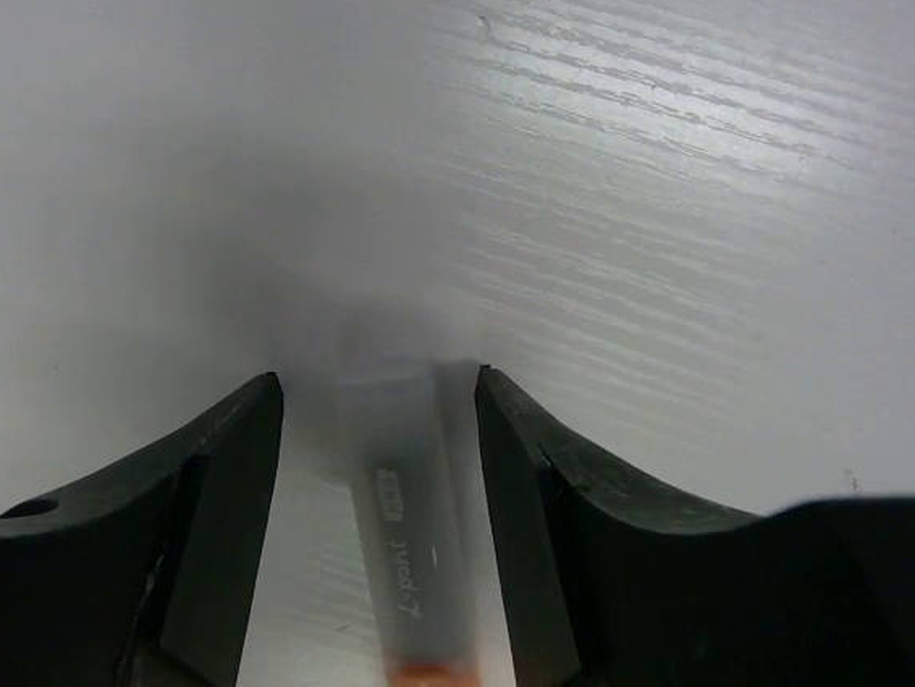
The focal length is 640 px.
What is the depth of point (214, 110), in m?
0.14
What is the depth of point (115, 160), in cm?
14.2
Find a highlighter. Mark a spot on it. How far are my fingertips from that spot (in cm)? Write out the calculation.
Where the fingertips would meet: pixel (378, 386), depth: about 14.9 cm
Highlighter: pixel (388, 413), depth: about 15.0 cm
Ahead = object depth - fingertip depth = 15.0 - 14.9 = 0.1 cm
Right of the fingertips: about 0.2 cm
Down from the fingertips: about 0.6 cm
Distance = sqrt(ahead^2 + right^2 + down^2) = sqrt(0.1^2 + 0.2^2 + 0.6^2) = 0.6 cm
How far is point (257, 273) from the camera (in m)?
0.15
